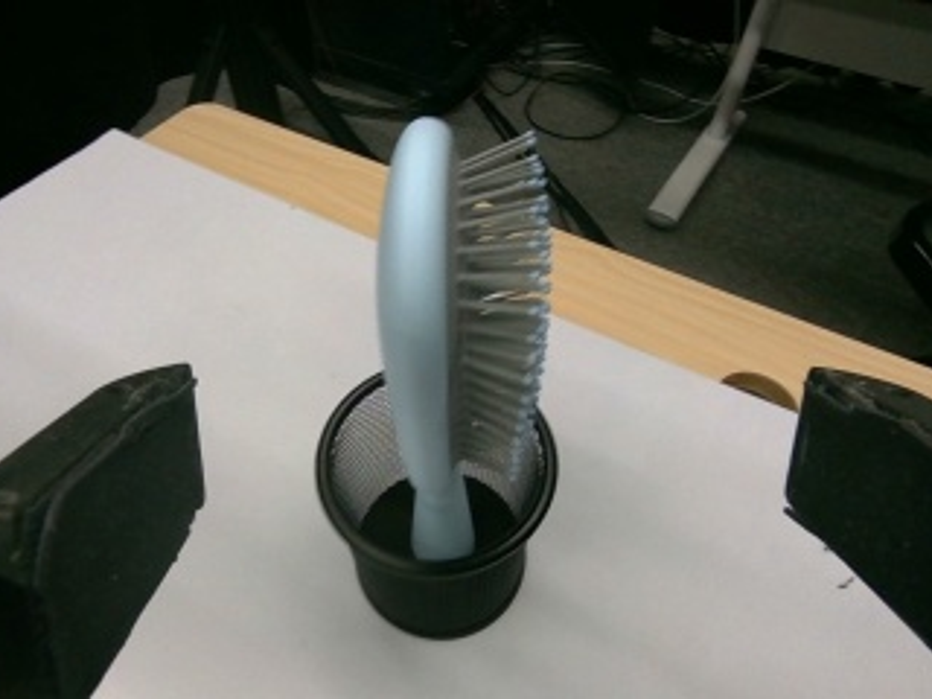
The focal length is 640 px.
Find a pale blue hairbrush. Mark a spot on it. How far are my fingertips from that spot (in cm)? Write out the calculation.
Where the fingertips would meet: at (485, 384), depth ≈ 11.2 cm
Pale blue hairbrush: at (447, 336), depth ≈ 14.0 cm
Forward = object depth − fingertip depth = 14.0 − 11.2 = 2.8 cm
Right of the fingertips ≈ -0.6 cm
Down from the fingertips ≈ -0.9 cm
Straight-line distance = √(forward² + right² + down²) = √(2.8² + (-0.6)² + (-0.9)²) = 3.0 cm
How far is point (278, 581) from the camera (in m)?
0.306
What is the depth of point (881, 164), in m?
1.535
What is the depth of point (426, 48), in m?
1.544
